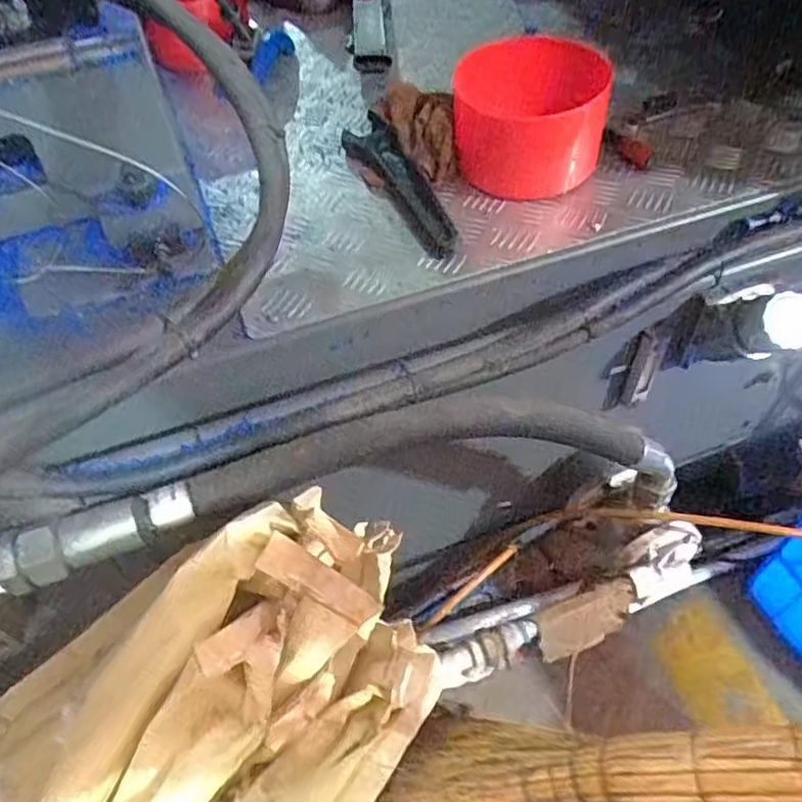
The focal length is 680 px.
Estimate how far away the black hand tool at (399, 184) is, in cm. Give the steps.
Edges: (345, 128), (451, 256)
Real size parallel to the image plane: about 19.6 cm
Size in pixels = sqrt((451 - 345)^2 + (256 - 128)^2) = 166 px
Depth = focal length * real size / size in pixels = 680 * 19.6 / 166 = 80.3 cm
